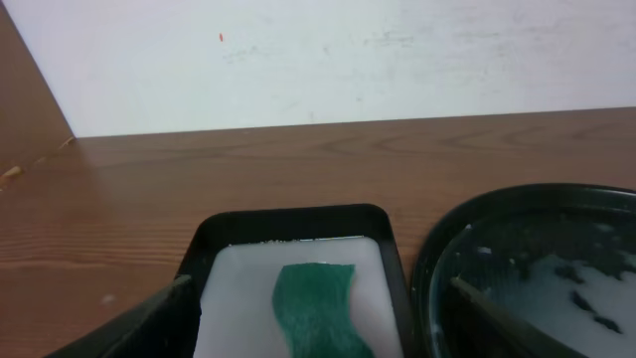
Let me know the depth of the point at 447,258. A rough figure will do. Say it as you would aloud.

Thirty-one centimetres

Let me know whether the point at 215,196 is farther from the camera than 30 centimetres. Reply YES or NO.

YES

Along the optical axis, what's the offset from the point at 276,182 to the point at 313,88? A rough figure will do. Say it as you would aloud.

Twelve centimetres

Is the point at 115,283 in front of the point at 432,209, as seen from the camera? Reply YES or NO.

YES

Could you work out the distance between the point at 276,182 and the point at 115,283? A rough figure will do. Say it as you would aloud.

Twenty-two centimetres

